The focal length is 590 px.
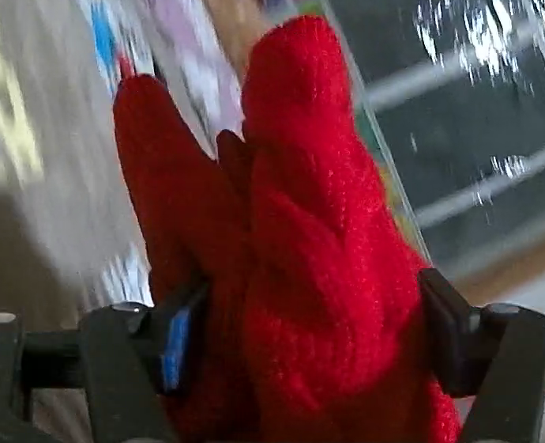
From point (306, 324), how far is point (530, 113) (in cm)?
192.0

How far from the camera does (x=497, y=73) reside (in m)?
1.767

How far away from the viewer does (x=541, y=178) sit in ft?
6.149

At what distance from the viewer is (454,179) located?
72.41 inches

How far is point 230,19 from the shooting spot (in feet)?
4.292

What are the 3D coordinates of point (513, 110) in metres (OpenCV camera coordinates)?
(0.792, -0.353, 1.795)

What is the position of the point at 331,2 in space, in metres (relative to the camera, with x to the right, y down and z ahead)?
(0.175, -0.661, 1.694)

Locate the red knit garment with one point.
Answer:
[307, 189]

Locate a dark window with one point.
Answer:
[514,109]

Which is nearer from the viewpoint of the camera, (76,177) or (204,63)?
(76,177)

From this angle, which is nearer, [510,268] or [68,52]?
[68,52]

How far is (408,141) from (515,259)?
0.599m

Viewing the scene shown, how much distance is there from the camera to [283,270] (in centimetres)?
12.3

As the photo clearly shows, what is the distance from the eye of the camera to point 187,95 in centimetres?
114.7

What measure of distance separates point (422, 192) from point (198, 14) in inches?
37.54

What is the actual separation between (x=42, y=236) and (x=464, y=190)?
5.590 feet

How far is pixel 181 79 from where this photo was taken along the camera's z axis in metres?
1.135

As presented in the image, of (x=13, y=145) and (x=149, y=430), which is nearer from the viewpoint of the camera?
(x=149, y=430)

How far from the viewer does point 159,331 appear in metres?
0.105
